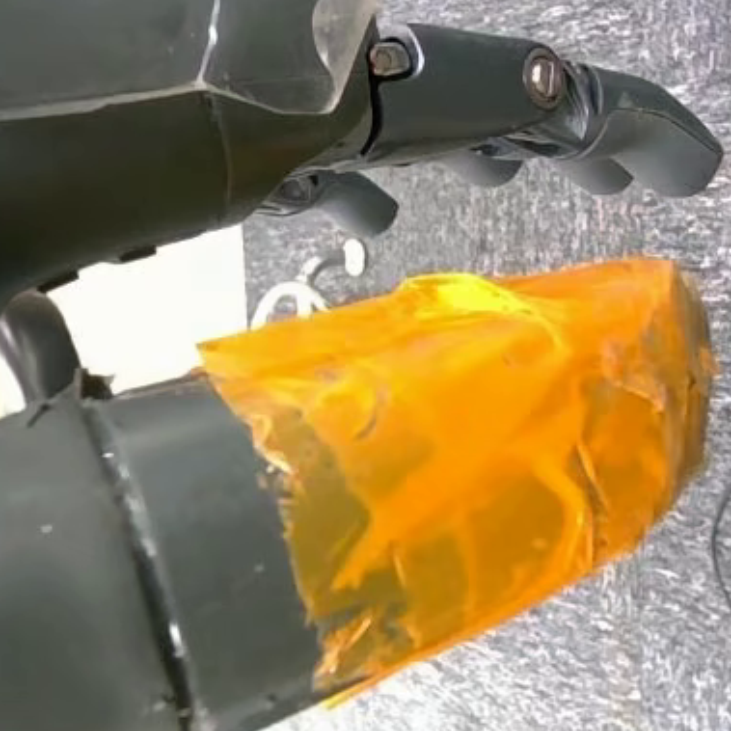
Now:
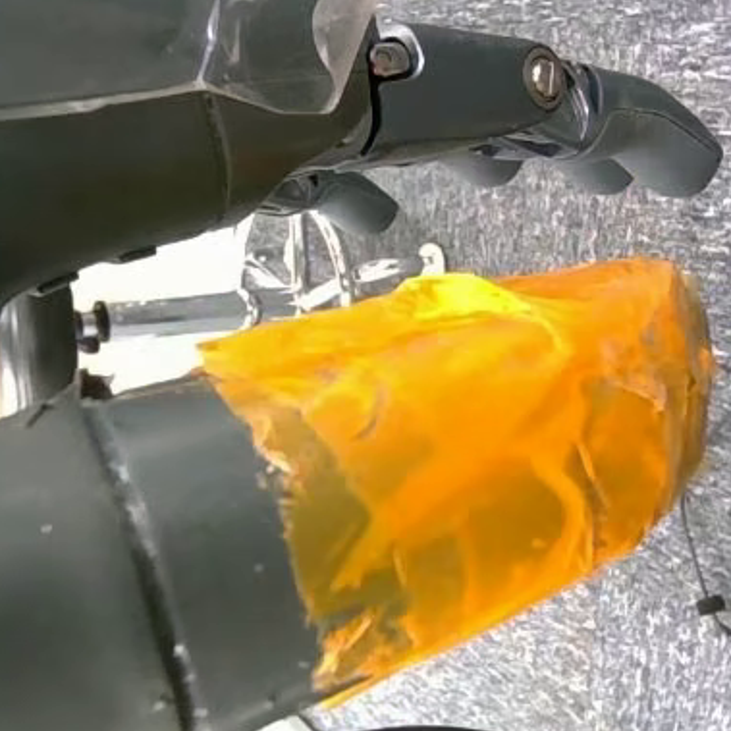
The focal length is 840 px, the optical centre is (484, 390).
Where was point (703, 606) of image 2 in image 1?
out of view
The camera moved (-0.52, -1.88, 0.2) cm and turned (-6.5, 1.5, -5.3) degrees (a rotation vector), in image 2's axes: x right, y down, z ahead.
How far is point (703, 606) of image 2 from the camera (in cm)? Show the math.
Same point in image 1: out of view, so can't triangulate
Estimated depth ≈ 65.2 cm
